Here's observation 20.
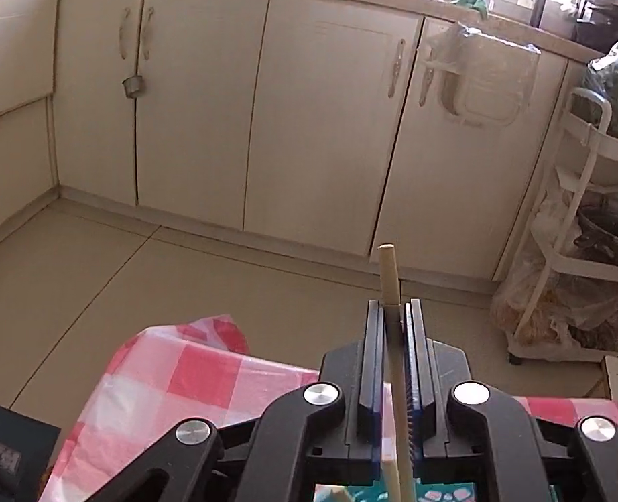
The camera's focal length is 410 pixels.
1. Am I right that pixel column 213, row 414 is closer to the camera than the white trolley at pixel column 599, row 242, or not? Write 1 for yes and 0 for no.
1
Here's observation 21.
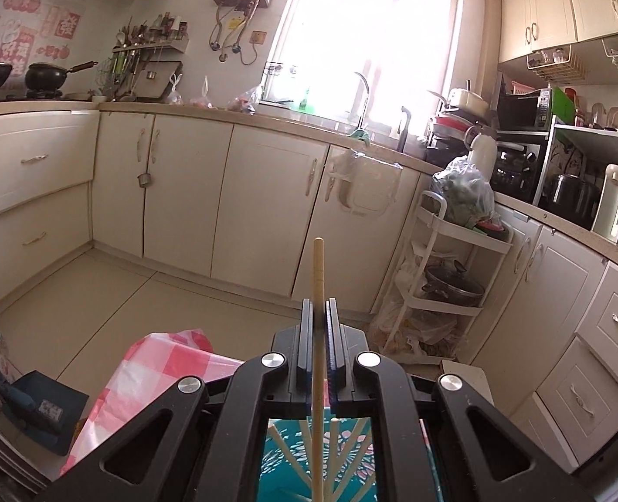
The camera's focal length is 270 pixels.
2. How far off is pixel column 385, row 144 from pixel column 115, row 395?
Roughly 156.7 cm.
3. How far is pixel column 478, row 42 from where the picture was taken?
Roughly 108.3 cm.
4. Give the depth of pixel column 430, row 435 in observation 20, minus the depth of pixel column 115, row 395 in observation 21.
-15.4 cm.
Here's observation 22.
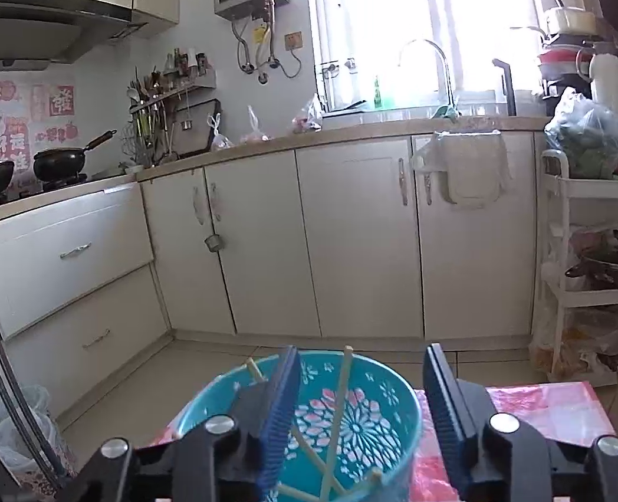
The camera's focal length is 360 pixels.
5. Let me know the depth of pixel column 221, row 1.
Roughly 144.2 cm.
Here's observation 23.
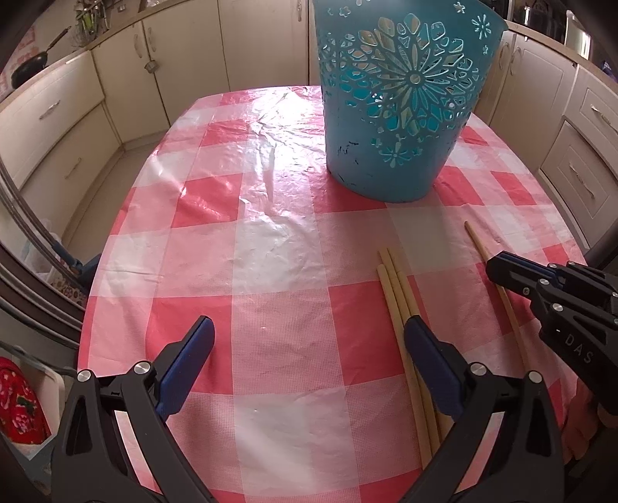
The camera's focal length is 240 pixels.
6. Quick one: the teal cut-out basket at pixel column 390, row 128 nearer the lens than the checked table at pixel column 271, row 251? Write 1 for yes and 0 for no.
1
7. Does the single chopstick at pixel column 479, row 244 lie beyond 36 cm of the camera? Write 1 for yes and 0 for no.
0
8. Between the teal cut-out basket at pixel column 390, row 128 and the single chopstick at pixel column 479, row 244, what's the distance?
Roughly 11.2 cm.
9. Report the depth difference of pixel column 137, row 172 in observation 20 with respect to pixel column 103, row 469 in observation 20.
Roughly 91.8 cm.
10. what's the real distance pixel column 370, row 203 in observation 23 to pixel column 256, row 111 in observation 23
Roughly 20.5 cm.
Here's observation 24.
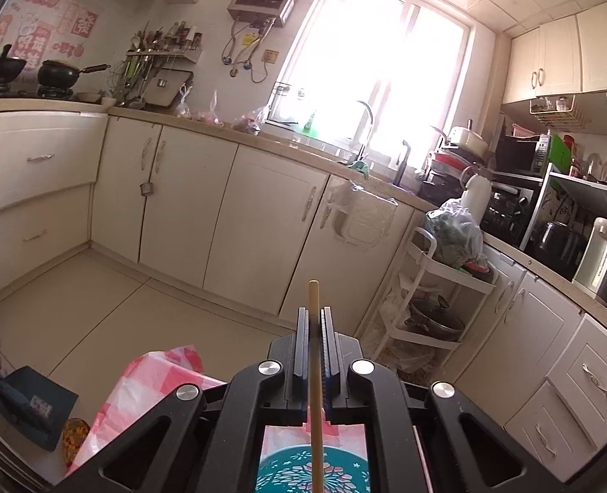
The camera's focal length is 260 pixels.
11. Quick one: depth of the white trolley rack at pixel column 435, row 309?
Roughly 94.7 cm.
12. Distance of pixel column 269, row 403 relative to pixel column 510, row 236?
Roughly 132.7 cm.
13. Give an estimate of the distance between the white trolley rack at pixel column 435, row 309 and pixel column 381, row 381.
Roughly 103.8 cm.
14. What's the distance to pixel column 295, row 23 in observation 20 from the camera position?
Roughly 86.4 cm.
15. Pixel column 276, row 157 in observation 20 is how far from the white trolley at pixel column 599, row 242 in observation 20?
Roughly 81.8 cm.
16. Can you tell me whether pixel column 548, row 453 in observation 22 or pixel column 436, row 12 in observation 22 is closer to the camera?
Pixel column 548, row 453 in observation 22.
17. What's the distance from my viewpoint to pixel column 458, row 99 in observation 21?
Roughly 110.0 cm.
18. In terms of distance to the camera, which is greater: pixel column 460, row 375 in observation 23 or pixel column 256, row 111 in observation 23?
Pixel column 256, row 111 in observation 23.
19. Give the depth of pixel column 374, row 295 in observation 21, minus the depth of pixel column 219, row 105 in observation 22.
-59.3 cm.
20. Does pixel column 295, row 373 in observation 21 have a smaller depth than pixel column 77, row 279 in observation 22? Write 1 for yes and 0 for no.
1
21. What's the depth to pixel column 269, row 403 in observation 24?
Roughly 6.7 cm.
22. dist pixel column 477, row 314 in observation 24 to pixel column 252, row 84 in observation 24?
Roughly 165.0 cm.
